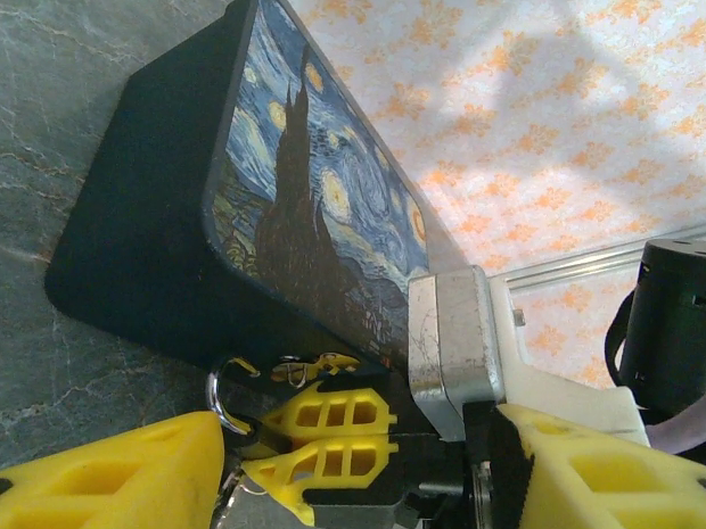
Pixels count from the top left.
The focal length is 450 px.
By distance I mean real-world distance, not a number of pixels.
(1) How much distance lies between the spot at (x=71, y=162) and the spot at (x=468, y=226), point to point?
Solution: 66.1 centimetres
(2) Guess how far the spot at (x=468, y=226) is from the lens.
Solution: The camera is 75.3 centimetres from the spot at (x=468, y=226).
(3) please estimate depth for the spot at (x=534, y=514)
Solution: The camera is 6.9 centimetres from the spot at (x=534, y=514).
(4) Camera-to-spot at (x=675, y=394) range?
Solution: Around 16.0 centimetres.
